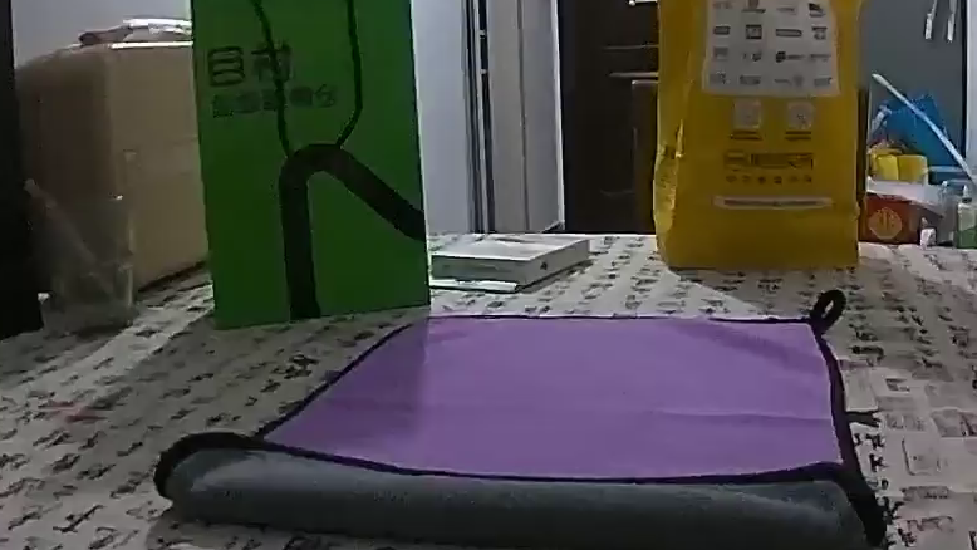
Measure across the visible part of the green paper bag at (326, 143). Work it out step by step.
Real size ≈ 16.9 cm
Edges: (199, 152), (419, 137)
Apparent size = √((419 - 199)² + (152 - 137)²) = 221 px
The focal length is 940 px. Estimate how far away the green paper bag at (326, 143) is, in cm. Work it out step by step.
Depth = focal length × real size / apparent size = 940 × 16.9 / 221 = 71.9 cm
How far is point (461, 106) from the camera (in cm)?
384.2
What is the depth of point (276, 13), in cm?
64.3
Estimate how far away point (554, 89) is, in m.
4.989
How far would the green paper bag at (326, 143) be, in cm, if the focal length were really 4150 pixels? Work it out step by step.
Depth = focal length × real size / apparent size = 4150 × 16.9 / 221 = 317.4 cm
